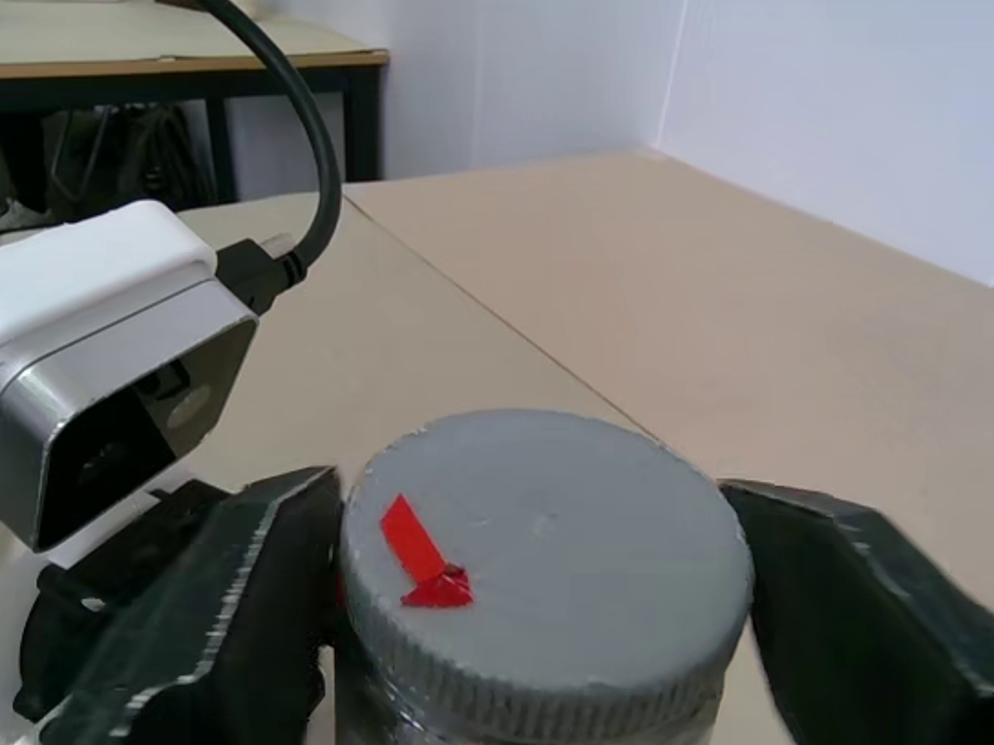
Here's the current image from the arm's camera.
Quick check: width of the lid at <547, 572>? -> 4.4 cm
Depth of the lid at <547, 572> from the viewer? -> 7.6 cm
